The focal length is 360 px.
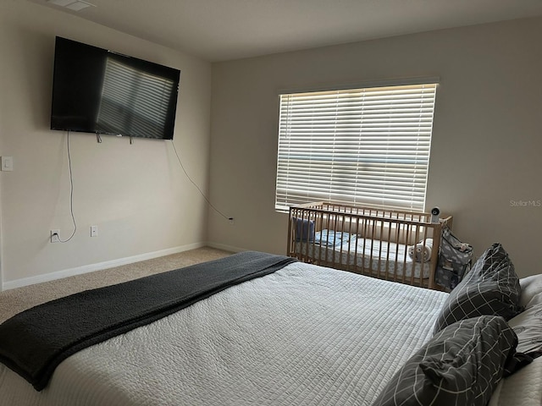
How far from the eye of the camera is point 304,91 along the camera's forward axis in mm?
4207

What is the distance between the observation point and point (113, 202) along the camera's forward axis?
13.1ft

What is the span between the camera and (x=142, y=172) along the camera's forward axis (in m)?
4.26

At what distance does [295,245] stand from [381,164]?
4.10 feet

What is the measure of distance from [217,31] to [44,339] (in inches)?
130

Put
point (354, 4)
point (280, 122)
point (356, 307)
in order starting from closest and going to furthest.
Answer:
point (356, 307) → point (354, 4) → point (280, 122)

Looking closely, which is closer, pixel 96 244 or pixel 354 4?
pixel 354 4

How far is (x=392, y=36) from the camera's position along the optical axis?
362cm

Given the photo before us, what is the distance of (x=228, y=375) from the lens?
3.76 feet

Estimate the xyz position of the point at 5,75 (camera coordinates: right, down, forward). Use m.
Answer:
(-2.26, -1.08, 3.10)

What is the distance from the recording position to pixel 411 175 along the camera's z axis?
3670 millimetres

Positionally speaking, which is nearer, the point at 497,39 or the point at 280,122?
the point at 497,39

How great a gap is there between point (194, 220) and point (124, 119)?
5.52ft

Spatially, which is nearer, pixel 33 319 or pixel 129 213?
pixel 33 319

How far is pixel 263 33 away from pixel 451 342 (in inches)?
139

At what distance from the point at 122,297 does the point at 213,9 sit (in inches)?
102

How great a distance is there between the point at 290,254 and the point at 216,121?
2310mm

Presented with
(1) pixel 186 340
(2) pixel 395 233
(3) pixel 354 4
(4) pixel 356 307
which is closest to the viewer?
(1) pixel 186 340

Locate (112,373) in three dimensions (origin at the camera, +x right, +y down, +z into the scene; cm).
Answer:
(-49, 52, 112)

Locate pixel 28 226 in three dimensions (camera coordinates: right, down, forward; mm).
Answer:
(-2223, 213, 3338)

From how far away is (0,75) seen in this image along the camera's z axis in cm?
307

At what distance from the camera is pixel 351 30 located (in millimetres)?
3486

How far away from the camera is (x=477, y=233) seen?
333 centimetres
